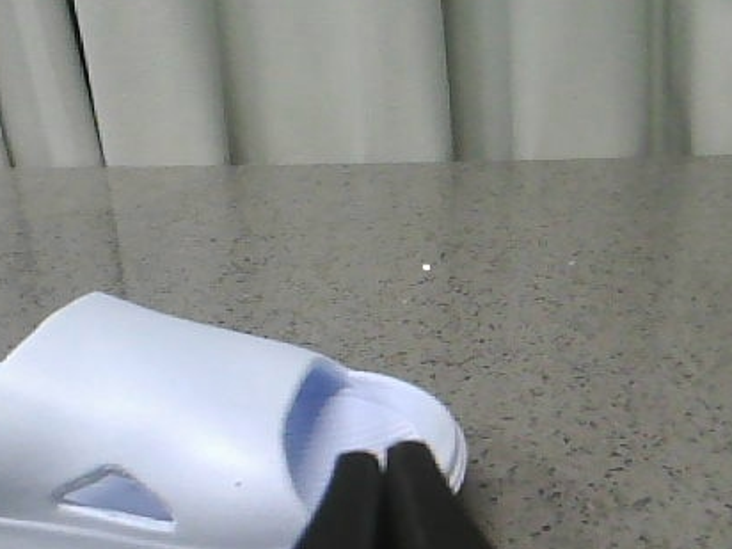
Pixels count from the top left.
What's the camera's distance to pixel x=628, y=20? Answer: 58.4 cm
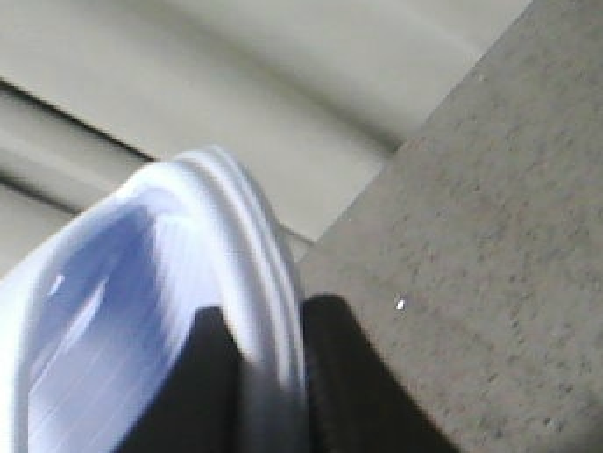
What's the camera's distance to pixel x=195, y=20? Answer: 57.4 cm
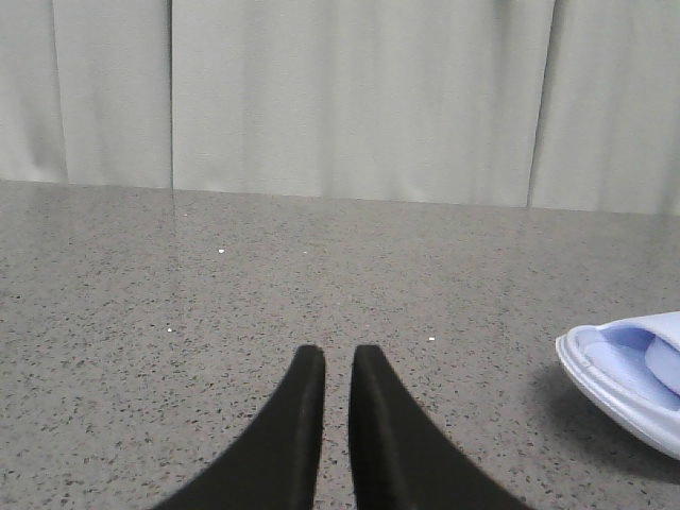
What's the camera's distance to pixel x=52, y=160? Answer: 58.7 cm
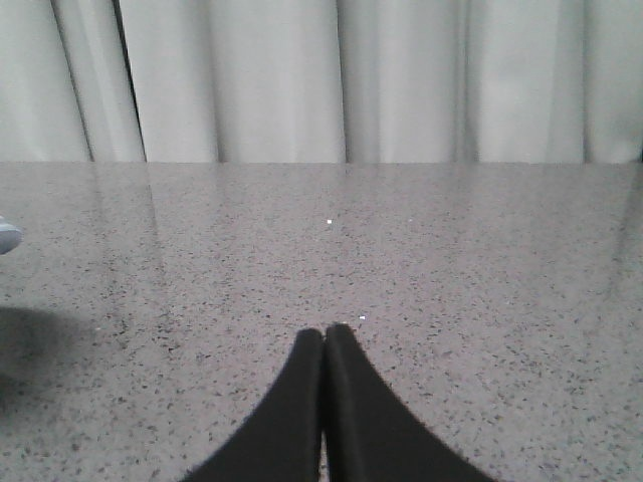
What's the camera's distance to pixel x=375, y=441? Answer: 6.9 cm
